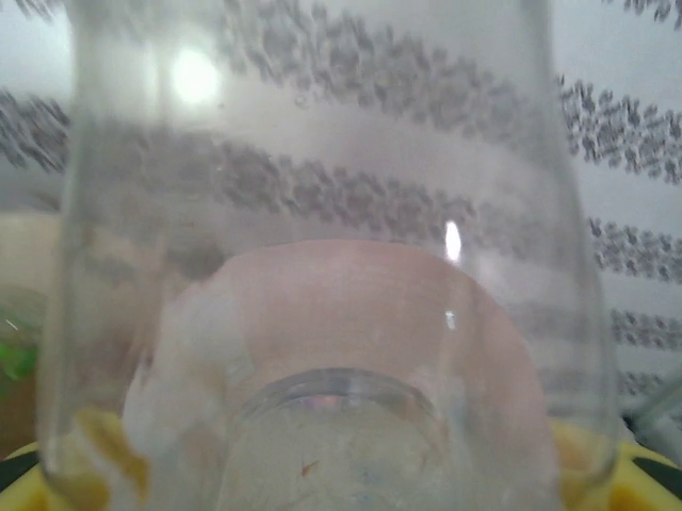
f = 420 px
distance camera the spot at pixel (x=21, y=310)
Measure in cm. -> 38.0 cm
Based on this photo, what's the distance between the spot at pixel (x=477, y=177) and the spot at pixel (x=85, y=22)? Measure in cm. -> 38.9 cm
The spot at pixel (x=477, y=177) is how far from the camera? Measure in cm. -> 45.8 cm
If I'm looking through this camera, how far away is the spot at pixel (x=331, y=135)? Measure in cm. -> 40.8 cm
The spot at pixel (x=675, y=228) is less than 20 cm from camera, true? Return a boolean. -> false
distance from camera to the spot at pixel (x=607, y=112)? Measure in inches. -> 16.8 in
